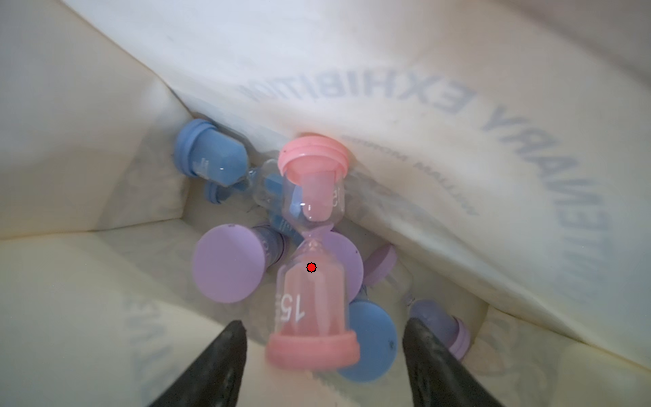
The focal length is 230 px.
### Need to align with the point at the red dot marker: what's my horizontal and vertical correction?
6 millimetres left, 16 millimetres up

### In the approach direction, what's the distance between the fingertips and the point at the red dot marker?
18 millimetres

